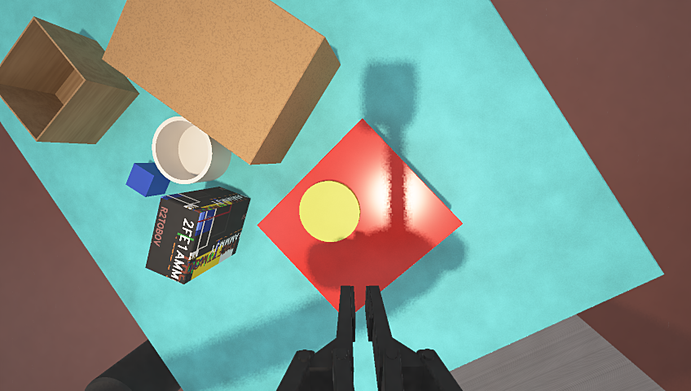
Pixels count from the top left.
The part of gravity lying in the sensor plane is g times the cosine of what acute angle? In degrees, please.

78

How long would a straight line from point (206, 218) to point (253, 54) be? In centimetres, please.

13.9

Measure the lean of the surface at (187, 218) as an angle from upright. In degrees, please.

90

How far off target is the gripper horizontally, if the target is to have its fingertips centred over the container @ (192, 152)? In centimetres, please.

20.7

